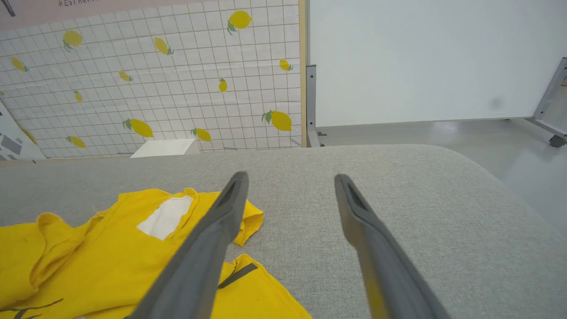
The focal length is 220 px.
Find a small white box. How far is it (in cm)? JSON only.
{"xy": [163, 147], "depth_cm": 87.7}
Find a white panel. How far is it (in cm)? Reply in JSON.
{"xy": [421, 61], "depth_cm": 89.9}
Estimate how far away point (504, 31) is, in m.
0.821
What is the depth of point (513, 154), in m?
0.889
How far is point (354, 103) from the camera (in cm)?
100.6
